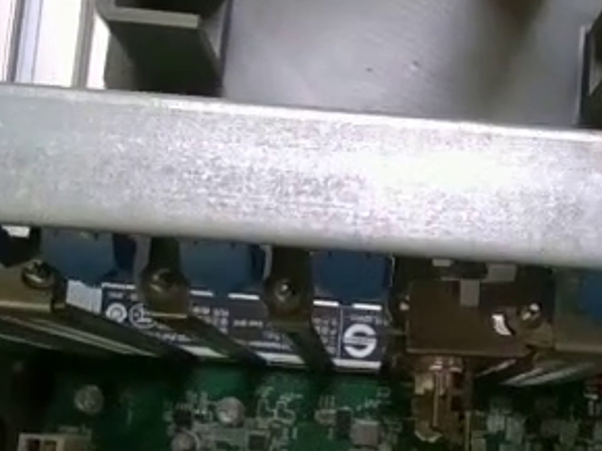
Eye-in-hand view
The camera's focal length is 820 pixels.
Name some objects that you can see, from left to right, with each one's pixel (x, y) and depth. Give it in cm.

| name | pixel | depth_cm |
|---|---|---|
| metal expansion slot bracket | [165, 287] | 13.4 |
| metal expansion slot bracket | [289, 285] | 13.3 |

